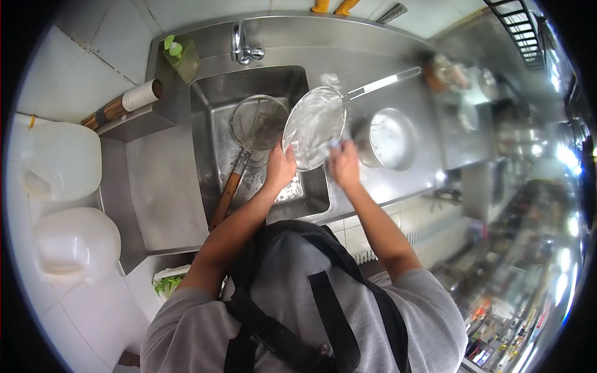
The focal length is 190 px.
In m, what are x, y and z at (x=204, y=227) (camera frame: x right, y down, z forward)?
(-0.271, 0.120, 0.474)

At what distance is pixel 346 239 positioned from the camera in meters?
1.52

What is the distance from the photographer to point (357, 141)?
54.4 cm

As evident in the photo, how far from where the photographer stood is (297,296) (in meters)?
0.20

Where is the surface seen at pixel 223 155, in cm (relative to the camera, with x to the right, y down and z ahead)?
(-31.6, -11.5, 72.1)

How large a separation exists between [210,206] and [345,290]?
47.4cm

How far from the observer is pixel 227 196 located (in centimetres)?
53.7

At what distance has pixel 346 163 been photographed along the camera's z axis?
1.553ft

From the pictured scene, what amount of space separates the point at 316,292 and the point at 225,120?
0.73 meters

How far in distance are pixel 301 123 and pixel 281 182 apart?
15.8 centimetres

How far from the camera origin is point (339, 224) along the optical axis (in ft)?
4.95

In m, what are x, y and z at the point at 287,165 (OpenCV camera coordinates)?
(-0.033, -0.041, 0.408)

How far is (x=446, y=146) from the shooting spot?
650 mm

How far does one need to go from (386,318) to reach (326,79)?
61.7 centimetres

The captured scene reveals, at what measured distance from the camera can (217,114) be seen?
0.70 metres

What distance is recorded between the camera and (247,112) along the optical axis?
70.5 cm

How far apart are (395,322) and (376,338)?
0.135 ft
